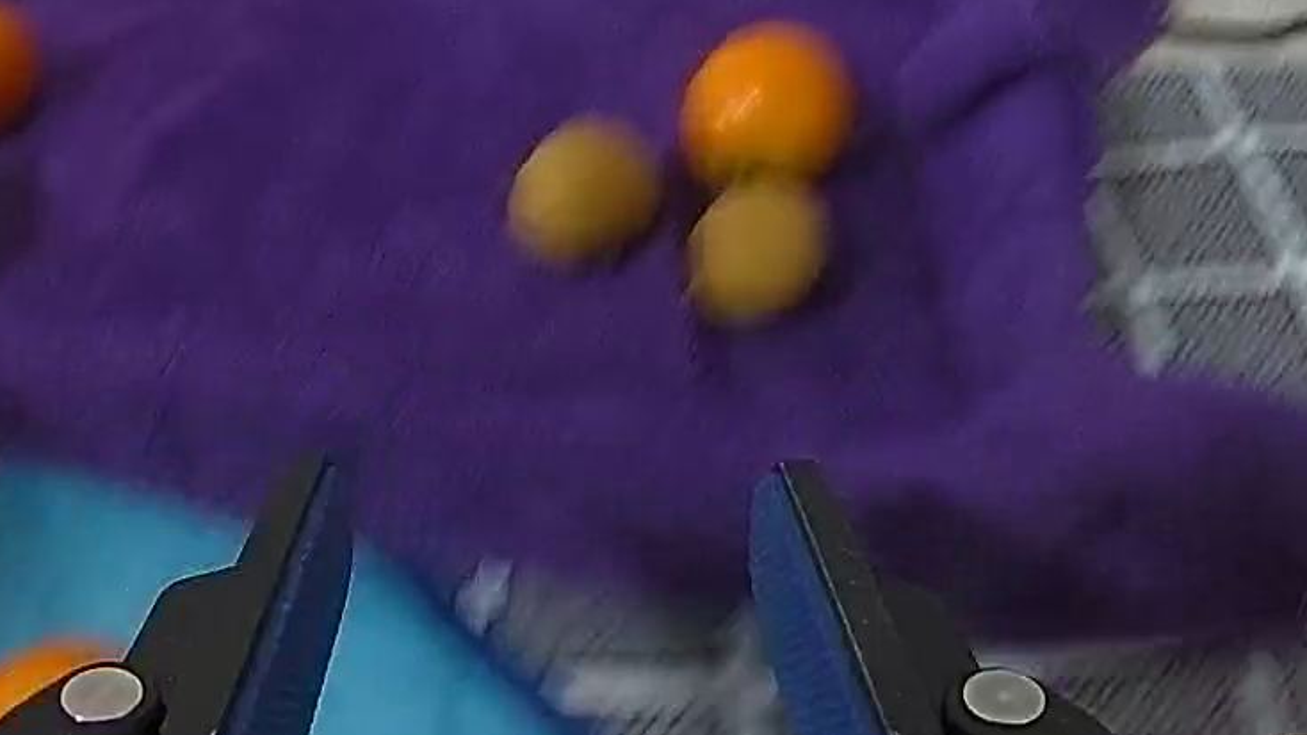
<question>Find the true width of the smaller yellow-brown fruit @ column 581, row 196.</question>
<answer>Approximately 3.1 cm.</answer>
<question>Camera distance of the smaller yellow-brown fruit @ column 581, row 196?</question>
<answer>Estimated at 20.7 cm.</answer>
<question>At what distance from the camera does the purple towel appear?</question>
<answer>Estimated at 23.0 cm.</answer>
